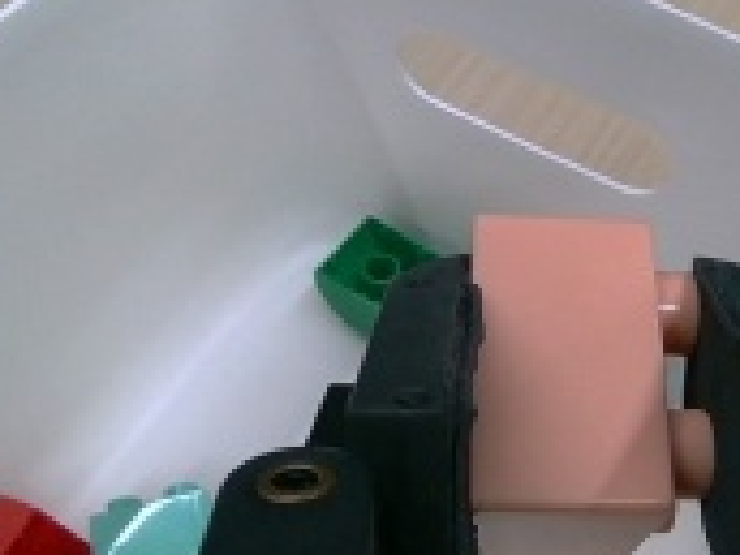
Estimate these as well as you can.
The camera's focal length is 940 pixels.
Question: how far the salmon-pink brick at pixel column 570, row 389 from the surface at column 294, row 432
Reply in plain English.
Answer: From the salmon-pink brick at pixel column 570, row 389 to the surface at column 294, row 432 it is 0.220 m.

Question: Need depth of the surface at column 376, row 114 from the camera. Reply in plain English.
Answer: Relative to the camera, the surface at column 376, row 114 sits at a depth of 0.294 m.

Question: How much distance separates the camera from the salmon-pink brick at pixel column 570, row 389? Reply in plain English.
Answer: The picture puts the salmon-pink brick at pixel column 570, row 389 at a depth of 0.096 m.

